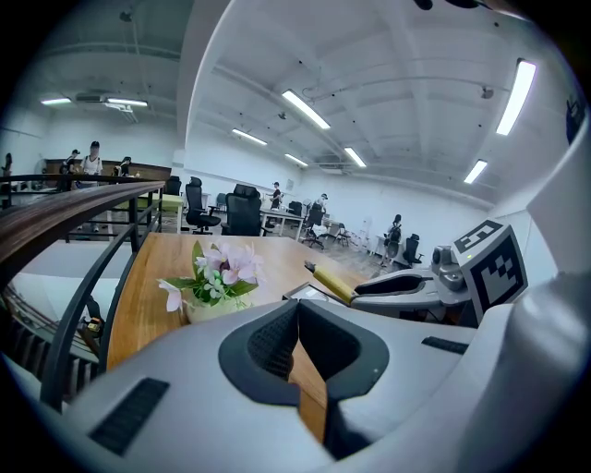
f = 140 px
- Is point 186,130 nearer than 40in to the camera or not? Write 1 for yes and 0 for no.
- 0
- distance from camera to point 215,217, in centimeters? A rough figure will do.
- It's about 252cm away.
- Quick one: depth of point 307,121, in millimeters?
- Estimated at 3250mm.
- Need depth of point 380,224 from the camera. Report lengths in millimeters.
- 4668mm, roughly.
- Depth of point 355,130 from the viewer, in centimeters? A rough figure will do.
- About 333cm.
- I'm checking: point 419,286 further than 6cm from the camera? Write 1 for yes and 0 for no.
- 1
